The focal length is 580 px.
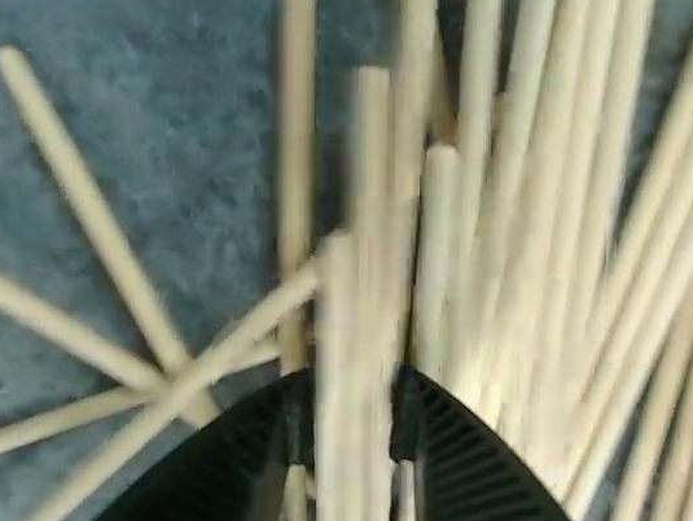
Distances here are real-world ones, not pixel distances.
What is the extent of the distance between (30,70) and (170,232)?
4.1cm

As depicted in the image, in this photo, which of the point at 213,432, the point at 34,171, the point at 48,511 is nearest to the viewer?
the point at 213,432

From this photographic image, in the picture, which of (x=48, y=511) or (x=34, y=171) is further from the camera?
(x=48, y=511)

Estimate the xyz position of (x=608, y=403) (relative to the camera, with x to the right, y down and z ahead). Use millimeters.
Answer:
(60, 33, 133)

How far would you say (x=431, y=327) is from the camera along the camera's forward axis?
0.396 ft

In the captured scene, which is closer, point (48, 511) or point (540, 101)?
point (540, 101)

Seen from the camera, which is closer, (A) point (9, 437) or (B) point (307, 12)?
(B) point (307, 12)

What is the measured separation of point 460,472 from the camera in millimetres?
94

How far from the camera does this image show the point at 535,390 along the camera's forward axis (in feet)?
0.420

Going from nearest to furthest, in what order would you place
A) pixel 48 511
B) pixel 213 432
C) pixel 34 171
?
1. pixel 213 432
2. pixel 34 171
3. pixel 48 511

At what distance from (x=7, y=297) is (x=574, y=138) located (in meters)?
0.121

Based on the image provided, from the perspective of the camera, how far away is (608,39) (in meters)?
0.108

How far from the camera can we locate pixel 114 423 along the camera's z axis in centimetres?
13.9

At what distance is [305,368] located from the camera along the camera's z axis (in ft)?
0.400

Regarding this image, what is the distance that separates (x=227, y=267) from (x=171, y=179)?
2.2 centimetres

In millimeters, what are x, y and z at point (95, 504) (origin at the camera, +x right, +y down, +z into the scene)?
(-63, 62, 147)

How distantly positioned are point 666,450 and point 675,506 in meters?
0.015

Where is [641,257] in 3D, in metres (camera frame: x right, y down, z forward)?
(0.063, -0.001, 0.124)

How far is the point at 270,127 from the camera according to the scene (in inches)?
4.72

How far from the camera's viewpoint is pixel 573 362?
0.127 m

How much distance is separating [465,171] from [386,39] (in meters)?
0.030

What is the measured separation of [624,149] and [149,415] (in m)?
0.118

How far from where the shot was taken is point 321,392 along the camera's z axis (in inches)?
4.67
